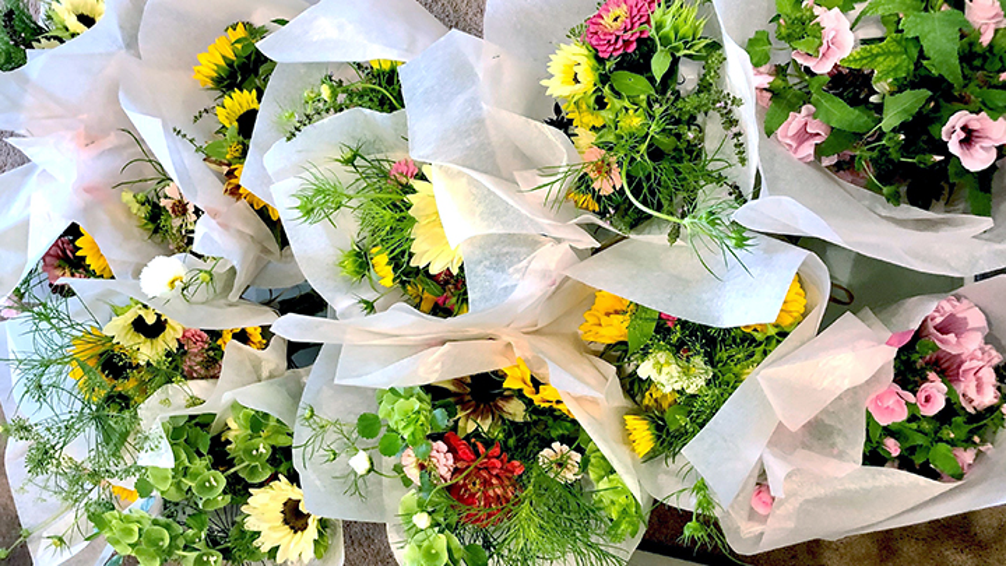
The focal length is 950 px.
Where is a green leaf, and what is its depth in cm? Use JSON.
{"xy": [885, 57], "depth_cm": 76.7}
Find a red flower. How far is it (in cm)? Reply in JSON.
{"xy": [482, 480], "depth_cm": 97.6}
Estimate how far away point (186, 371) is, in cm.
113.7
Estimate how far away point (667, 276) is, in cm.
87.8
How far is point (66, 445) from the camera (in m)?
1.101
